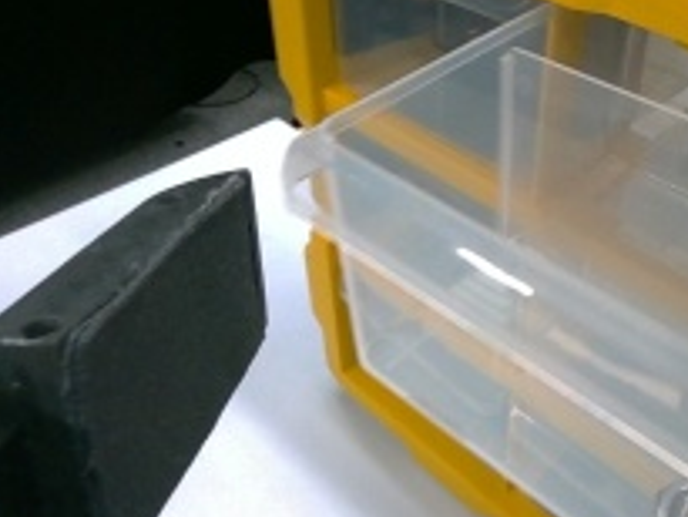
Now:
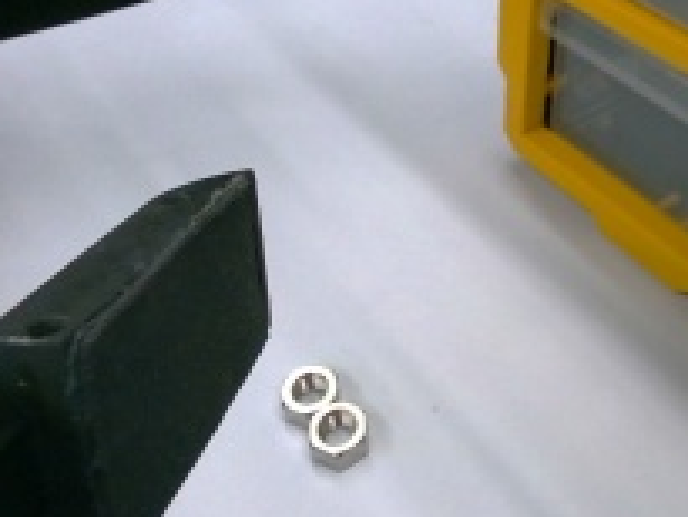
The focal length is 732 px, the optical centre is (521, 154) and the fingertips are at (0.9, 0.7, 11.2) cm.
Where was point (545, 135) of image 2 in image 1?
[359, 375]
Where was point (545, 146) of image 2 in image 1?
[360, 384]
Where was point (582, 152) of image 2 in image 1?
[388, 392]
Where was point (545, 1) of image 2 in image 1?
[342, 276]
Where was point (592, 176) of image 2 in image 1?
[400, 412]
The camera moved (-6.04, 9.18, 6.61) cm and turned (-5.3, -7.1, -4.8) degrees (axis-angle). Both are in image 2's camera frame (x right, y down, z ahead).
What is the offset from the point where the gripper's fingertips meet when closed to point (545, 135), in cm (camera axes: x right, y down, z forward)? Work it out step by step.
In image 1: (359, 375)
Lens distortion: small
Without the rotation = (359, 375) rotated by (5.3, 7.1, 4.8) degrees = (440, 289)
Disparity in y = 289 - 135 = 154 px
Pixels from centre = 289 - 154 = 135 px
Depth = (focal length * move down - pixels from centre * move ahead) / disparity = (732 * 9.18 - 135 * 6.61) / 154 = (6719.76 - 892.35) / 154 = 5827.41 / 154 = 37.8 cm
Right of the camera = (x - centre x) * depth / focal length = (545 - 521) * 37.8 / 732 = 1.2 cm
Down from the camera = (y - centre y) * depth / focal length = (135 - 154) * 37.8 / 732 = -1.0 cm
From the fingertips = (right, down, depth) - fingertips = (1.2, -1.0, 37.8) - (0.9, 0.7, 11.2) = (0.3, -1.7, 26.6) cm
Between the fingers? no
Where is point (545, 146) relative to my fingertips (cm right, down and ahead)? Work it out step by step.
In image 1: (360, 384)
Lens distortion: small
Without the rotation = (360, 384) rotated by (5.3, 7.1, 4.8) degrees = (441, 298)
Disparity in y = 298 - 146 = 152 px
Pixels from centre = 298 - 154 = 144 px
Depth = (focal length * move down - pixels from centre * move ahead) / disparity = (732 * 9.18 - 144 * 6.61) / 152 = (6719.76 - 951.84) / 152 = 5767.92 / 152 = 37.9 cm
Right of the camera = (x - centre x) * depth / focal length = (545 - 521) * 37.9 / 732 = 1.2 cm
Down from the camera = (y - centre y) * depth / focal length = (146 - 154) * 37.9 / 732 = -0.4 cm
From the fingertips = (right, down, depth) - fingertips = (1.2, -0.4, 37.9) - (0.9, 0.7, 11.2) = (0.3, -1.1, 26.7) cm
Between the fingers? no
